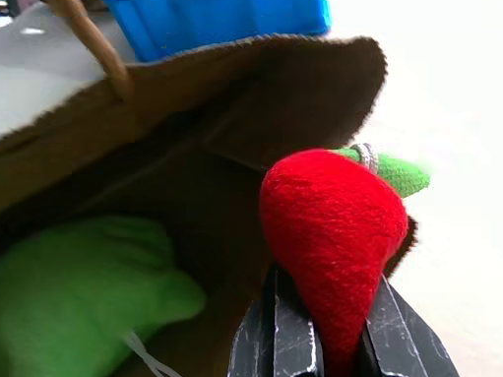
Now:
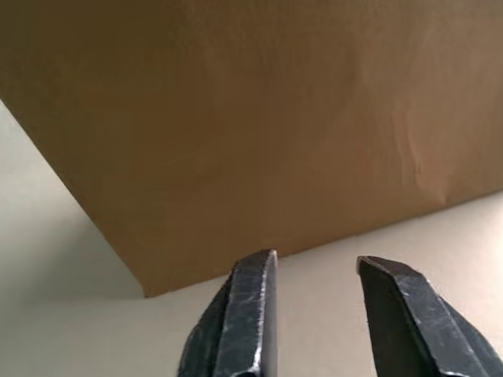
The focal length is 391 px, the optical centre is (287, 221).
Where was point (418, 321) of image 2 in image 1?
on the gripper
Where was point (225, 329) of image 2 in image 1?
on the gripper
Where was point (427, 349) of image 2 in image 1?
on the gripper
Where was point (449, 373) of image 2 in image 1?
on the gripper
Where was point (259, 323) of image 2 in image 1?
on the gripper
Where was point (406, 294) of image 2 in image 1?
on the gripper
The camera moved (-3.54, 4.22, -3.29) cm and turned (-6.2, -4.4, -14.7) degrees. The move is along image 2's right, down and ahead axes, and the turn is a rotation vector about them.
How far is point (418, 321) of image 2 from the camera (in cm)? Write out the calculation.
Match in image 1: it moves with the camera, so can't triangulate
Depth by eye ≈ 6.6 cm
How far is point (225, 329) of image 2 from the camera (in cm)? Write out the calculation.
Match in image 1: it moves with the camera, so can't triangulate
Depth by eye ≈ 6.4 cm
